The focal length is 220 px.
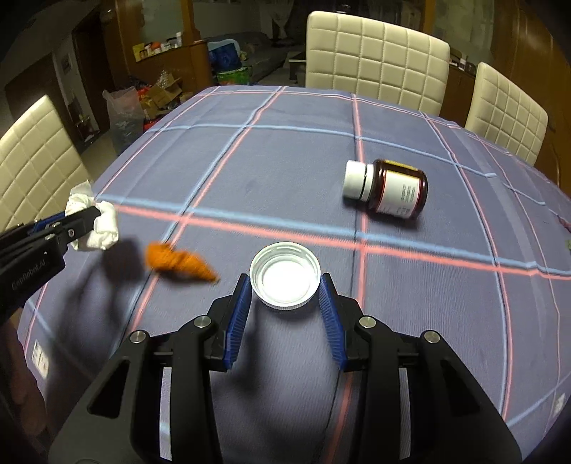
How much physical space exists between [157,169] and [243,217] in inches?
5.68

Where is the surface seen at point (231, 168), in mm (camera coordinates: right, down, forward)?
(-55, -63, 219)

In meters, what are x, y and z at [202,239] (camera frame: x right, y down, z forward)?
(-0.065, 0.008, 0.165)

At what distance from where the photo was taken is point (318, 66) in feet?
1.464

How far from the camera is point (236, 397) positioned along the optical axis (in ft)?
0.319

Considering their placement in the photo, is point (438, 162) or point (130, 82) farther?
point (130, 82)

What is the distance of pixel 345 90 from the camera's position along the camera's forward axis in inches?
19.00

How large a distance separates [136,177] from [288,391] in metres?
0.271

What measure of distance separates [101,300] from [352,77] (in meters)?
0.646

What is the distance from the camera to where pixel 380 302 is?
132mm

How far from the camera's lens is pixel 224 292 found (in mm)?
139

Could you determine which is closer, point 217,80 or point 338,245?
point 338,245

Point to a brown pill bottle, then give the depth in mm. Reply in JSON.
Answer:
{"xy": [387, 188], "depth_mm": 148}

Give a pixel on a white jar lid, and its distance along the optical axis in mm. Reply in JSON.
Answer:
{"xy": [284, 274], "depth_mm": 122}

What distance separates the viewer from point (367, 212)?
18.0 centimetres

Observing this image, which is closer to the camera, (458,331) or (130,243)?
(458,331)

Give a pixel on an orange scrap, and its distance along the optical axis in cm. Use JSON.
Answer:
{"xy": [180, 267], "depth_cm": 13.0}

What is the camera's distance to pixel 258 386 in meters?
0.102

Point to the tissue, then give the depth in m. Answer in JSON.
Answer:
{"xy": [107, 229], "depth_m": 0.113}

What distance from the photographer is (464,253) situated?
151 mm

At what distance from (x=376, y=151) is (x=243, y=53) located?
2.989m
